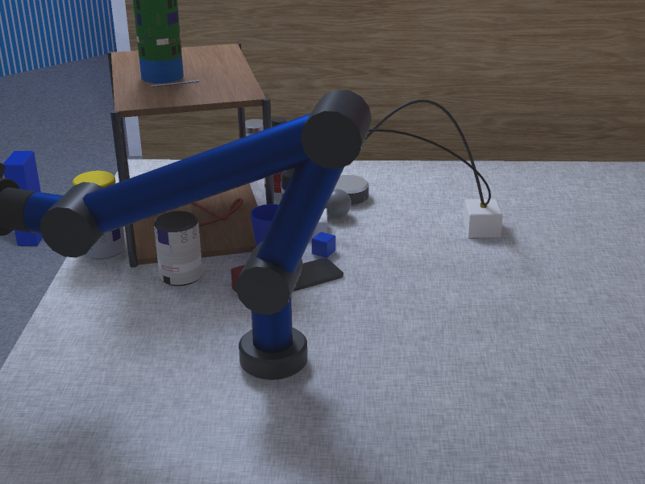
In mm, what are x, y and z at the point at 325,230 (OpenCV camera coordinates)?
(5, -22, 1680)

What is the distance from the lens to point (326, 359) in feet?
4.419

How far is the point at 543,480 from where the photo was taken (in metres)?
1.116

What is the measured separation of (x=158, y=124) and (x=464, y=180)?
2.557 ft

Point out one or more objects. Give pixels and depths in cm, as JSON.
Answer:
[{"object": "ball", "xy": [339, 204], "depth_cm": 172.8}]

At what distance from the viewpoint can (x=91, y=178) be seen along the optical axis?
1587 mm

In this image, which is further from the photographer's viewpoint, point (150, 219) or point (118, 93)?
point (150, 219)

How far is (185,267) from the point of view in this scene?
1522 millimetres

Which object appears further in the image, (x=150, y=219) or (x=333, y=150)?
(x=150, y=219)

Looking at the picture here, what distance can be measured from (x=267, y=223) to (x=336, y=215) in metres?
0.237

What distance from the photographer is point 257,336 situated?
1299mm

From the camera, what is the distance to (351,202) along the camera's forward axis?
1.801m

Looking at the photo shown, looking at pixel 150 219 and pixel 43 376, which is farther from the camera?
pixel 150 219

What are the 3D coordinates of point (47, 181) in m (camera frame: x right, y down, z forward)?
(-1.104, -0.245, 3.635)

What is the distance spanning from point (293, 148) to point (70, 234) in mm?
331

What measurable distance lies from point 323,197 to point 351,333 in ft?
1.005

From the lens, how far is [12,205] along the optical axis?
125.5cm

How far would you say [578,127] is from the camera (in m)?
2.179
